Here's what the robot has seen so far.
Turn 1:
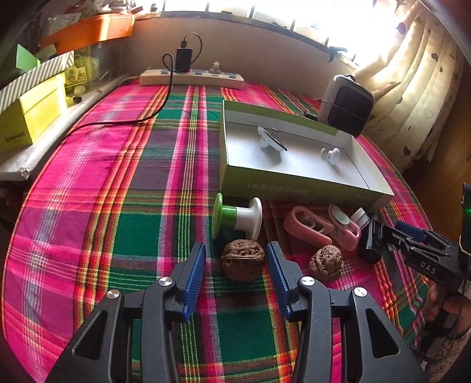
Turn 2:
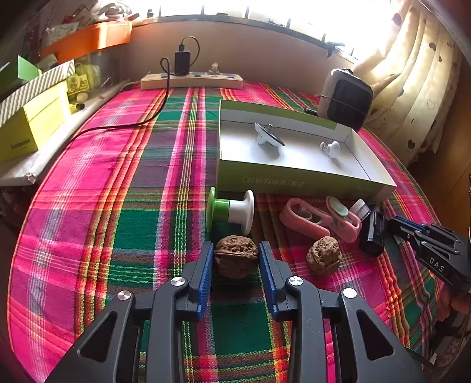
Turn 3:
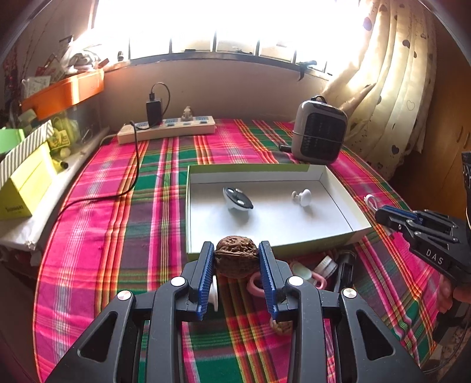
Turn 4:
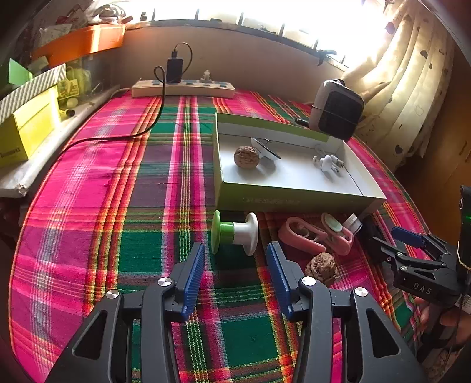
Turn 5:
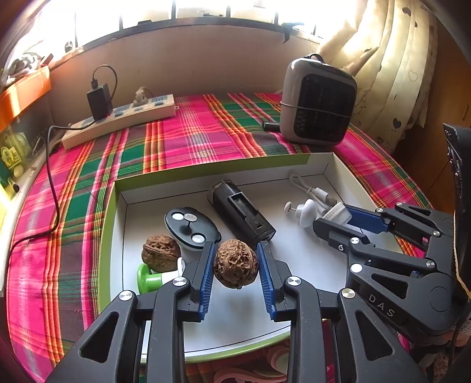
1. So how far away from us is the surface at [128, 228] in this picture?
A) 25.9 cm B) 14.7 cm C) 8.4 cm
B
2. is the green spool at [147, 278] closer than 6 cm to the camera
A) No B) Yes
A
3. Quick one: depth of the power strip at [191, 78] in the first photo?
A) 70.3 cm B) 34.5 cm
B
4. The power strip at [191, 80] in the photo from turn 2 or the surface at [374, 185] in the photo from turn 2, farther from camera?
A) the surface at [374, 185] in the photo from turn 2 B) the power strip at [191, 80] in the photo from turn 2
B
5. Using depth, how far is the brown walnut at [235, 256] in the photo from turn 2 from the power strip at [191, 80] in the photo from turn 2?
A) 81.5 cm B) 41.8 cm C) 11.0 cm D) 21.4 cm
B
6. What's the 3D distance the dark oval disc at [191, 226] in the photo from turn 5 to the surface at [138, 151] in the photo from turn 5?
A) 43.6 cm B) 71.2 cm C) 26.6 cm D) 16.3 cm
D
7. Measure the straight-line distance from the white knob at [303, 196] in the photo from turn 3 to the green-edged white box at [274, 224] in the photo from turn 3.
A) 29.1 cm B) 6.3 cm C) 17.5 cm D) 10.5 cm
B
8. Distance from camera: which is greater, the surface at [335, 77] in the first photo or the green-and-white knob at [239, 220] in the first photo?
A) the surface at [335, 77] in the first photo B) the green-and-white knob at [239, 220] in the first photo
A
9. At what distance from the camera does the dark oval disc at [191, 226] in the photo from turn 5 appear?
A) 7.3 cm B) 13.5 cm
B
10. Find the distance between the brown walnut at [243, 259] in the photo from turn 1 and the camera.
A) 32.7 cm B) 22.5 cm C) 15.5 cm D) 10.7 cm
D
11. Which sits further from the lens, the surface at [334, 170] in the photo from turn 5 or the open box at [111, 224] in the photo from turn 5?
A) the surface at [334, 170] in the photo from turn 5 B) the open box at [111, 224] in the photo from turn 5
A
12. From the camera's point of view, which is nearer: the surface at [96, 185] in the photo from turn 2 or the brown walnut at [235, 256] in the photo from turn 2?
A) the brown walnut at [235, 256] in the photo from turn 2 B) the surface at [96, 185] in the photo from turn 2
A
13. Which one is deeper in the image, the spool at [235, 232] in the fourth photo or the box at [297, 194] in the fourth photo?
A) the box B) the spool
A
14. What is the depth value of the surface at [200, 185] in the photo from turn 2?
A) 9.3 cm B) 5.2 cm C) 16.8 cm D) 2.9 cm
C
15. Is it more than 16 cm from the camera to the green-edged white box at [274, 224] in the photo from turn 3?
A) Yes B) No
A
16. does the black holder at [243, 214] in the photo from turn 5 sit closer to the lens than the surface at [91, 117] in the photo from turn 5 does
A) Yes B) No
A
